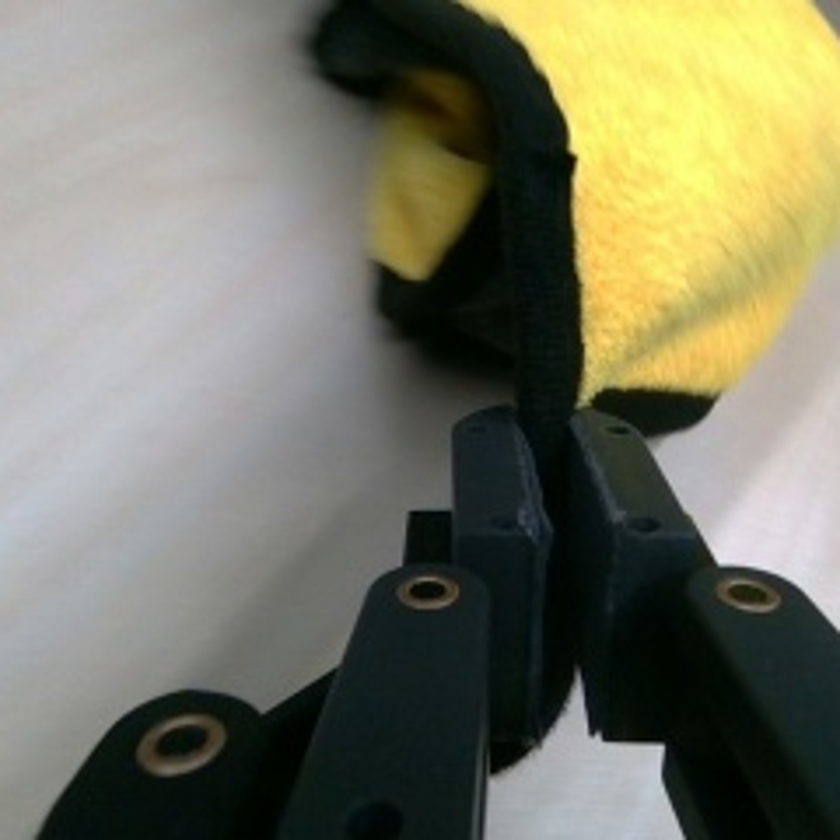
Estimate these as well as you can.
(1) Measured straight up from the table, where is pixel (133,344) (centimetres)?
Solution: 0.0 centimetres
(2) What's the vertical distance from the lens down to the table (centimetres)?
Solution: 14.9 centimetres
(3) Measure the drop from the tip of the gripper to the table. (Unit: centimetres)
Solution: 4.9 centimetres
